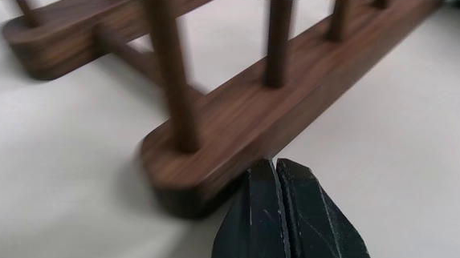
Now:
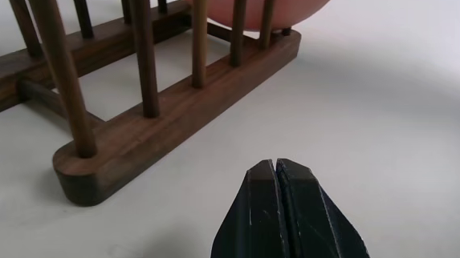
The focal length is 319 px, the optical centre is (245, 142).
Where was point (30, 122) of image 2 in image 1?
[107, 92]
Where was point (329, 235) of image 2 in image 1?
on the gripper
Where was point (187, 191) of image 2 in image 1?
hidden
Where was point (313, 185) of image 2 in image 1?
on the gripper
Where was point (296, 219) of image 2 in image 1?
on the gripper
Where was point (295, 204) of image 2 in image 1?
on the gripper
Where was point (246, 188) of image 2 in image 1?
on the gripper
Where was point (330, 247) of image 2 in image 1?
on the gripper
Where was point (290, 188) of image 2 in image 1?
on the gripper
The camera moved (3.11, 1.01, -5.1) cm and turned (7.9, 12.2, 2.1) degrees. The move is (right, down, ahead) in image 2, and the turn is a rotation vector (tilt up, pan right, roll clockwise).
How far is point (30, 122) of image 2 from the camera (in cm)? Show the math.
Match in image 1: (107, 92)
Lens distortion: small
With the camera's turn undone = (107, 92) rotated by (-7.9, -12.2, -2.1) degrees = (18, 140)
Parallax in y = 140 - 122 = 18 px
Pixels from centre = 140 - 142 = -2 px
Depth = (focal length * move down - pixels from centre * move ahead) / parallax = (319 * 1.01 - (-2) * (-5.1)) / 18 = (322.19 - 10.2) / 18 = 311.99 / 18 = 17.3 cm
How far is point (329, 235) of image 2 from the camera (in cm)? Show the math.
Match in image 1: it moves with the camera, so can't triangulate
Estimated depth: about 6.4 cm
